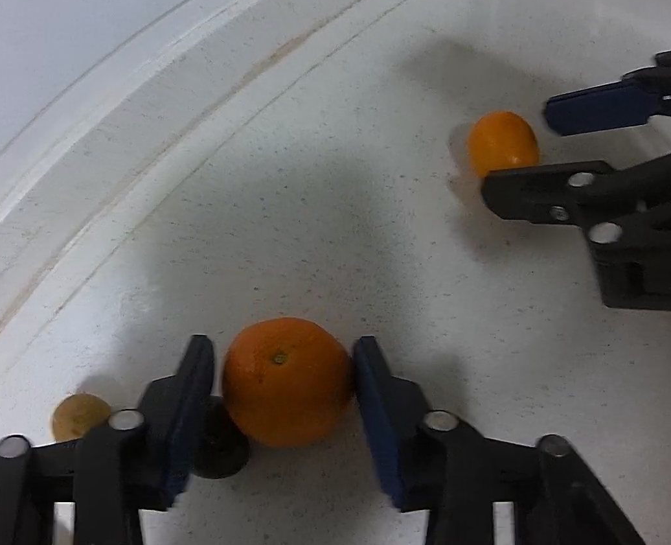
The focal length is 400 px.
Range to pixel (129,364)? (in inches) 5.7 inches.
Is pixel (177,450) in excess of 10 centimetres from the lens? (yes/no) No
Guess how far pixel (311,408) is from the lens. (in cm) The camera is 10.3 centimetres from pixel (311,408).
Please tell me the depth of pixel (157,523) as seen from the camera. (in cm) 11.4 centimetres, roughly.
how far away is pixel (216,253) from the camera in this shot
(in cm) Its depth is about 16.4 centimetres.
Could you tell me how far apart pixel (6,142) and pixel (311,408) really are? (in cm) It's about 17.7 centimetres.
